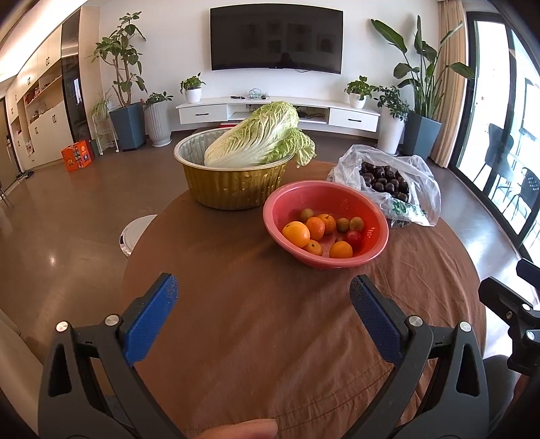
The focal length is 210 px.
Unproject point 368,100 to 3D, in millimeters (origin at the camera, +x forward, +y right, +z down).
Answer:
(1774, 1114, -1239)

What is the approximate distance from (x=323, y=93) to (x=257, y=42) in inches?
35.08

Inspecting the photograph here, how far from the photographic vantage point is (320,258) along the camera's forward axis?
0.776 ft

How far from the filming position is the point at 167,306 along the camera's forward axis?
0.093 m

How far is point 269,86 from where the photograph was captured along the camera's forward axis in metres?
1.912

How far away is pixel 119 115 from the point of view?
1.702 meters

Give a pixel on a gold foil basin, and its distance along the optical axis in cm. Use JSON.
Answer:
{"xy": [233, 184], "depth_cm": 35.0}

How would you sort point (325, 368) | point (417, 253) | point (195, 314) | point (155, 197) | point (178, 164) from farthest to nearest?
point (178, 164) → point (155, 197) → point (417, 253) → point (195, 314) → point (325, 368)

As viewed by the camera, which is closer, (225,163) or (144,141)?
(225,163)

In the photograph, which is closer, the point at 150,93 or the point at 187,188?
the point at 187,188

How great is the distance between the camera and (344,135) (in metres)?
2.184

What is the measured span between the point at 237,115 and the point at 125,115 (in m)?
1.271

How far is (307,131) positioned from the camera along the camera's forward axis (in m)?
2.257

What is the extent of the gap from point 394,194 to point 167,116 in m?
2.286

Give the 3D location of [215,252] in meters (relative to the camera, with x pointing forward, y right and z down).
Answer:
(0.316, -0.075, 0.055)

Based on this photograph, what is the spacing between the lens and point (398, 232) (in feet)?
1.155

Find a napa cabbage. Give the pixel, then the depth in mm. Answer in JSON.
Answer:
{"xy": [257, 137], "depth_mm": 355}

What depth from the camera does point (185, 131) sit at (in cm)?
226.3

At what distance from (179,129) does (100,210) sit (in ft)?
4.612
